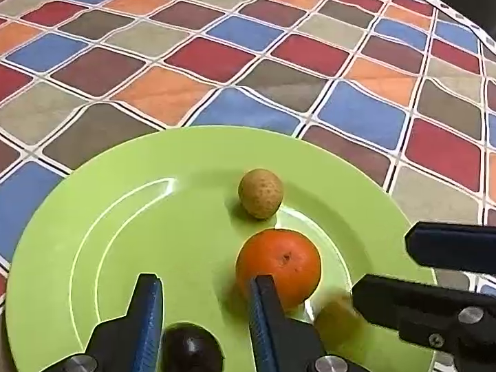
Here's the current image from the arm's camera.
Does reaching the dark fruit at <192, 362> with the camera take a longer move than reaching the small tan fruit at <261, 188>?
no
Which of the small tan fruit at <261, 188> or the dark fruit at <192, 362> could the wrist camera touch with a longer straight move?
the small tan fruit
